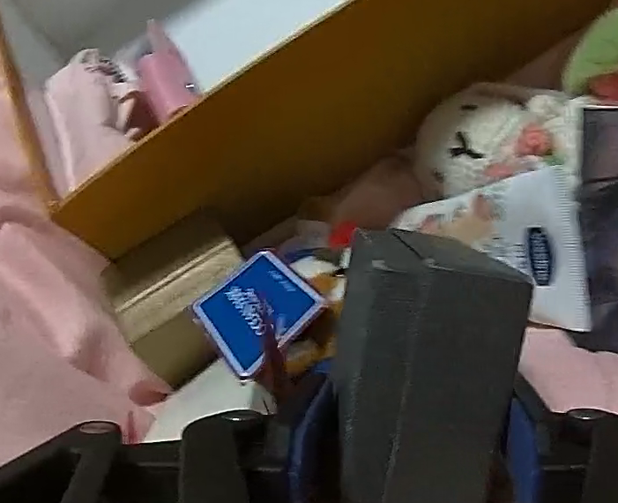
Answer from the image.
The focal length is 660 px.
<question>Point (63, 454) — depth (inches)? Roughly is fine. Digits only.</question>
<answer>4</answer>
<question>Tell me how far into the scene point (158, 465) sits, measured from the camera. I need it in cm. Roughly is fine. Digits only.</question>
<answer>9</answer>
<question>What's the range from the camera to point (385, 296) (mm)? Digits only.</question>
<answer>116</answer>
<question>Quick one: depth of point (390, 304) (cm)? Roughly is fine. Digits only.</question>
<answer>12</answer>
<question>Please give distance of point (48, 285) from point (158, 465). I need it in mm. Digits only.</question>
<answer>199</answer>
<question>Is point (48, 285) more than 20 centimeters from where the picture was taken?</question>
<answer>yes</answer>
